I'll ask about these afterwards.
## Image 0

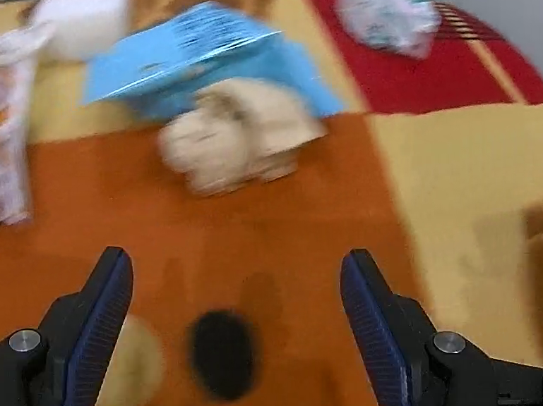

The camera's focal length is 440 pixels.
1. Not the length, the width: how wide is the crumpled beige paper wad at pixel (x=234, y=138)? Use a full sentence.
Edge to edge, the crumpled beige paper wad at pixel (x=234, y=138) spans 2.2 inches.
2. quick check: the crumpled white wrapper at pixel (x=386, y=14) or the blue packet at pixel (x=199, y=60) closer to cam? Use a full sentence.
Of the crumpled white wrapper at pixel (x=386, y=14) and the blue packet at pixel (x=199, y=60), the lower depth value goes to the blue packet.
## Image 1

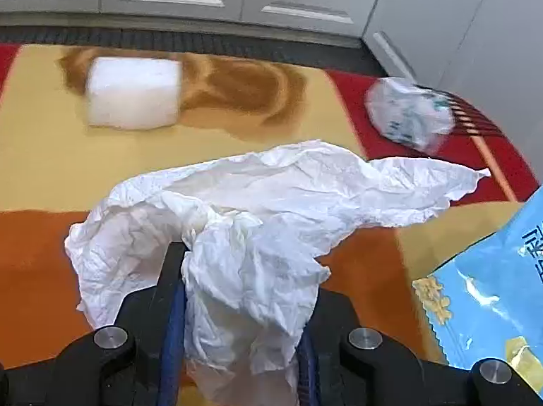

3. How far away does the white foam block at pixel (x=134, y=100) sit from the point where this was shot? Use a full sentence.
The depth of the white foam block at pixel (x=134, y=100) is 10.2 inches.
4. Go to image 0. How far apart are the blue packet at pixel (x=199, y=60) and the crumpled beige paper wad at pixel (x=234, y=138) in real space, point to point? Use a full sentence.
Measured in 3D, the distance from the blue packet at pixel (x=199, y=60) to the crumpled beige paper wad at pixel (x=234, y=138) is 1.6 inches.
